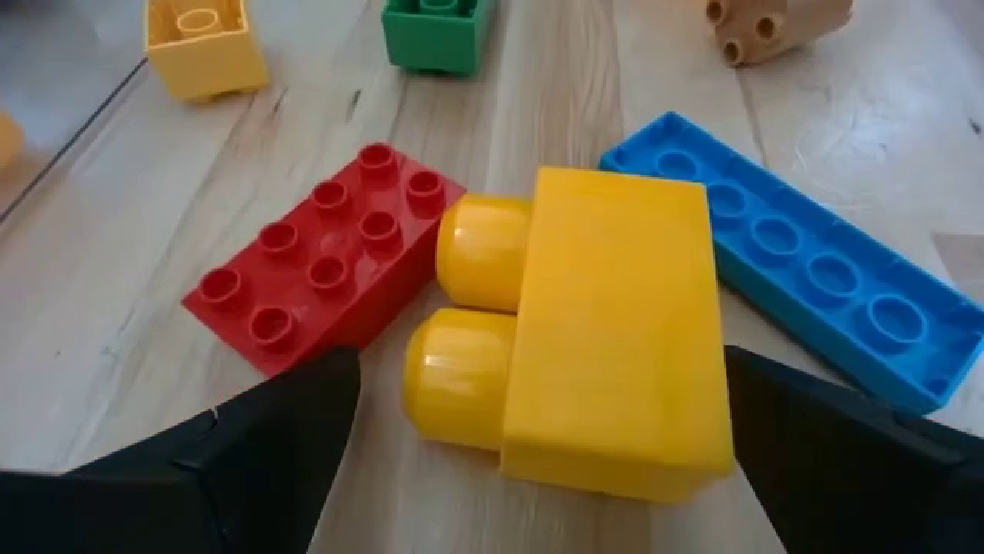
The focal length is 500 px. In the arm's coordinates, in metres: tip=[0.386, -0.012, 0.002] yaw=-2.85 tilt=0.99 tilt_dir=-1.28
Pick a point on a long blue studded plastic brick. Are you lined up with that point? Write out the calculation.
Long blue studded plastic brick: at (872, 314)
Spot straight below the gripper: (541, 368)
Error right in the image: about 0.078 m
Error up in the image: about 0.012 m
Image right, in the arm's axes = (cos(yaw), sin(yaw)) = (cos(-2.85), sin(-2.85)) = (-0.958, -0.287)
Image up, in the arm's axes = (-sin(yaw), cos(yaw)) = (0.287, -0.958)
Move = error right * image right + error up * image up = 0.078 * (-0.958, -0.287) + 0.012 * (0.287, -0.958) = (-0.071, -0.034) m
Goal = tip + move = (0.386, -0.012) + (-0.071, -0.034) = (0.315, -0.046) m
Length of the move = sqrt((-0.071)^2 + (-0.034)^2) = 0.079 m
Lined up (within 0.02 m)? 0.079 >= 0.02, so no
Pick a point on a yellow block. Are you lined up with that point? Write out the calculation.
Yellow block: at (203, 53)
Spot straight below the gripper: (541, 368)
Error right in the image: about -0.103 m
Error up in the image: about 0.104 m
Image right, in the arm's axes = (cos(yaw), sin(yaw)) = (cos(-2.85), sin(-2.85)) = (-0.958, -0.287)
Image up, in the arm's axes = (-sin(yaw), cos(yaw)) = (0.287, -0.958)
Move = error right * image right + error up * image up = -0.103 * (-0.958, -0.287) + 0.104 * (0.287, -0.958) = (0.129, -0.070) m
Goal = tip + move = (0.386, -0.012) + (0.129, -0.070) = (0.515, -0.082) m
Length of the move = sqrt(0.129^2 + (-0.070)^2) = 0.147 m
Lined up (within 0.02 m)? 0.147 >= 0.02, so no
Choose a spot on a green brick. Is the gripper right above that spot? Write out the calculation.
Green brick: at (435, 30)
Spot straight below the gripper: (541, 368)
Error right in the image: about -0.029 m
Error up in the image: about 0.115 m
Image right, in the arm's axes = (cos(yaw), sin(yaw)) = (cos(-2.85), sin(-2.85)) = (-0.958, -0.287)
Image up, in the arm's axes = (-sin(yaw), cos(yaw)) = (0.287, -0.958)
Move = error right * image right + error up * image up = -0.029 * (-0.958, -0.287) + 0.115 * (0.287, -0.958) = (0.061, -0.102) m
Goal = tip + move = (0.386, -0.012) + (0.061, -0.102) = (0.447, -0.114) m
Length of the move = sqrt(0.061^2 + (-0.102)^2) = 0.119 m
Lined up (within 0.02 m)? 0.119 >= 0.02, so no
